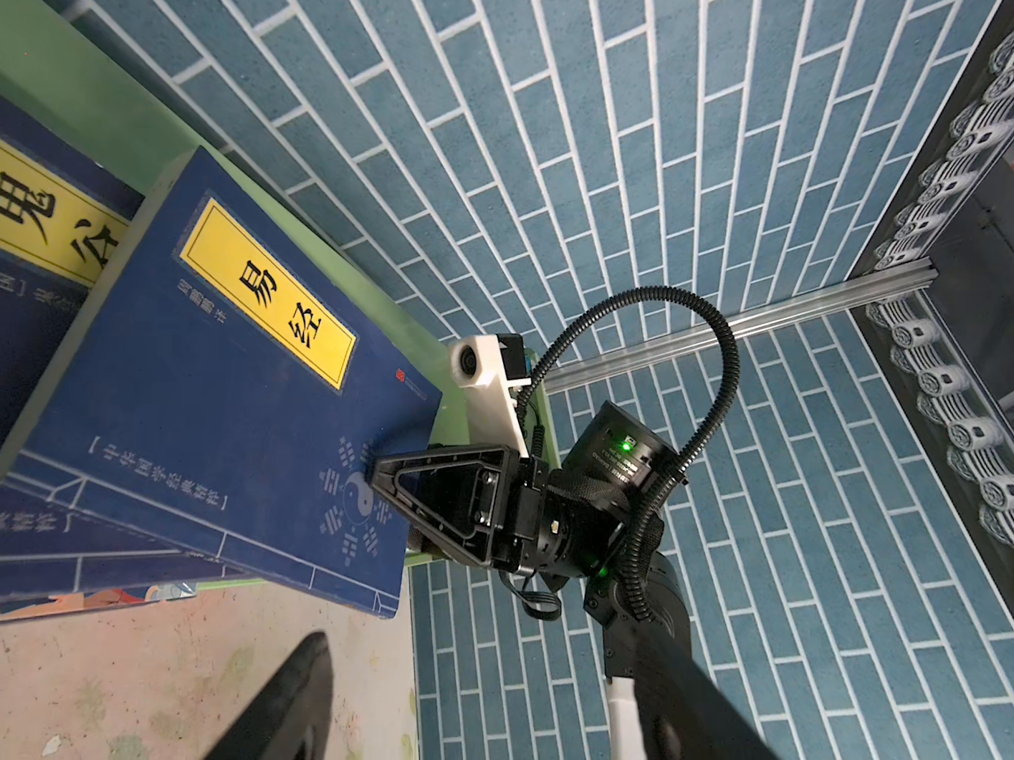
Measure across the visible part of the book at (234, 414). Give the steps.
Real size ≈ 12.1 cm
Endpoints: (189, 550), (292, 242)
Apparent size = √((292 - 189)² + (550 - 242)²) = 325 px
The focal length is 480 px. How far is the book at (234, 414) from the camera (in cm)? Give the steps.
Distance from the camera = focal length × real size / apparent size = 480 × 12.1 / 325 = 17.9 cm
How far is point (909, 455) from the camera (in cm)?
70.5
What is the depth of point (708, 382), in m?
0.847
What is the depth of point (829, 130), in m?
0.507
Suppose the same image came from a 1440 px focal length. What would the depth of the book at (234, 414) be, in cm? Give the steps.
Distance from the camera = focal length × real size / apparent size = 1440 × 12.1 / 325 = 53.6 cm
